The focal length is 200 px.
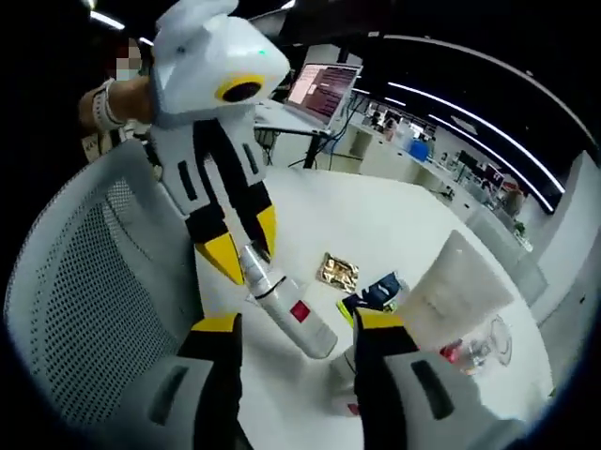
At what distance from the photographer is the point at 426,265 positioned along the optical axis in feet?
1.234

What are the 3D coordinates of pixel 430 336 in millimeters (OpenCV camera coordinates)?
(86, 73, 92)

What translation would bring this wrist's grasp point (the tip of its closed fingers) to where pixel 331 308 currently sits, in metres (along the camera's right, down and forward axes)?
(0.032, 0.055, 0.113)

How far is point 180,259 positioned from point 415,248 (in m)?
0.478

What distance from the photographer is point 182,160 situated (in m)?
0.105

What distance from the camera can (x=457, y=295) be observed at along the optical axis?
0.082 metres

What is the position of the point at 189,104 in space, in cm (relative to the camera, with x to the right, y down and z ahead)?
(-5.7, -6.3, 7.8)

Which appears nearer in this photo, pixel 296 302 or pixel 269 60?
pixel 269 60

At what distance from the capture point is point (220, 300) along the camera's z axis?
20.8 centimetres

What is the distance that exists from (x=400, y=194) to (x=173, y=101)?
2.558 ft

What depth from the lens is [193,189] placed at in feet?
0.368

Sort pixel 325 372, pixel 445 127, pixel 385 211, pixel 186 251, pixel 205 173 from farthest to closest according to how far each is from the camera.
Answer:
pixel 445 127, pixel 385 211, pixel 186 251, pixel 325 372, pixel 205 173

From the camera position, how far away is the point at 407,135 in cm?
239.2

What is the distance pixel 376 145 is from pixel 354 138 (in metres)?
0.825

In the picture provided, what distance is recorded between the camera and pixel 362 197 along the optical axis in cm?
55.0

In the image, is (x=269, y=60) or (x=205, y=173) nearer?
(x=269, y=60)

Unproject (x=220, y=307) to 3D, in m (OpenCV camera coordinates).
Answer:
(-0.090, 0.095, 0.202)

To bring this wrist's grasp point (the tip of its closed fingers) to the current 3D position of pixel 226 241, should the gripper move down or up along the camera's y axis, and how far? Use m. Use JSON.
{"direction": "up", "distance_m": 0.044}

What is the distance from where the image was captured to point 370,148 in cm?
279.0

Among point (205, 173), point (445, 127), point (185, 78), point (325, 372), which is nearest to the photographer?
point (185, 78)

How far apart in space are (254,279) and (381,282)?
236mm

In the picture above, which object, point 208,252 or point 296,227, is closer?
point 208,252

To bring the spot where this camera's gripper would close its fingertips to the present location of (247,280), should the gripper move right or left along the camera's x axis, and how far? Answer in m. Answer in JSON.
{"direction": "left", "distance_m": 0.051}

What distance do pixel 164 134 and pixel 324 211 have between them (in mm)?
365

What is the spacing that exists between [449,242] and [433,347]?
72 millimetres

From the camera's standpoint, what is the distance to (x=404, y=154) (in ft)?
7.514

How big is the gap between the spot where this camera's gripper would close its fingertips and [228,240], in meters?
0.074
